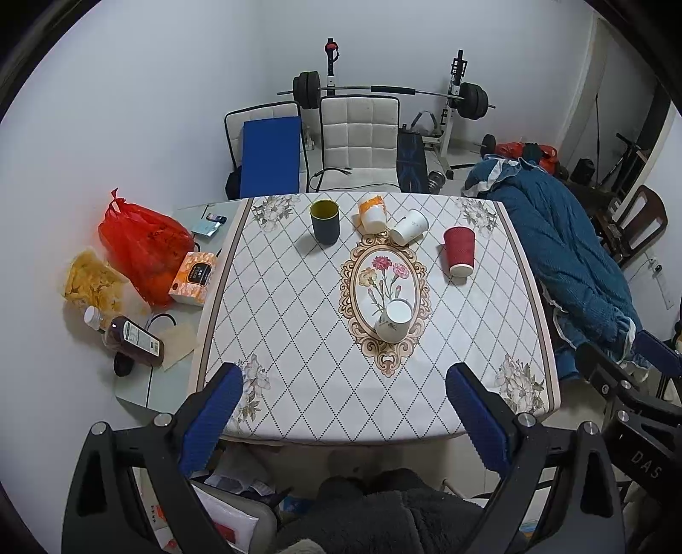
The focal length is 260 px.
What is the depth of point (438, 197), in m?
0.778
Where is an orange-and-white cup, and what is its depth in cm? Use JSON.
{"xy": [370, 206], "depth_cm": 66.1}
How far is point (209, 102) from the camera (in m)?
0.871
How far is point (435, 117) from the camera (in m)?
1.927
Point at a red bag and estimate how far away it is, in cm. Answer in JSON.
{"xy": [145, 243], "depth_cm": 52.9}
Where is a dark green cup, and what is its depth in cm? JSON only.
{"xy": [323, 210], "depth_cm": 63.9}
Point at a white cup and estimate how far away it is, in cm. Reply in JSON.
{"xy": [415, 223], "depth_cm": 63.8}
